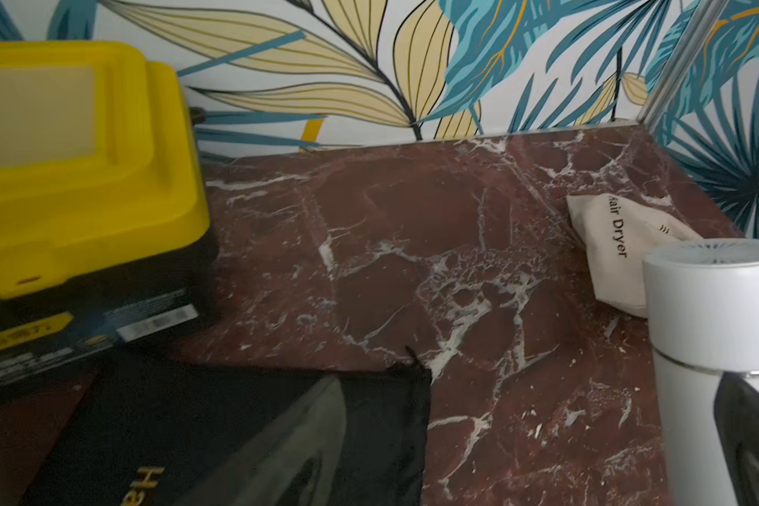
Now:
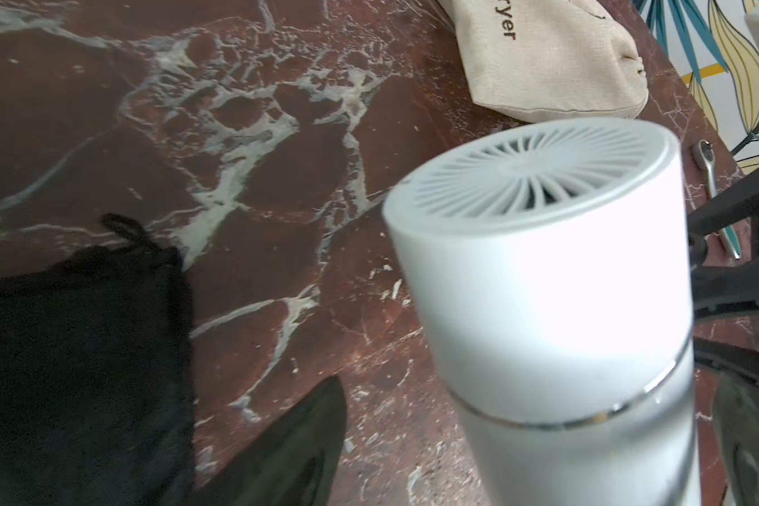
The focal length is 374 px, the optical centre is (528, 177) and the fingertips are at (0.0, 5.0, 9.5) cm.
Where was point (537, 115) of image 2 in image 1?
[641, 310]
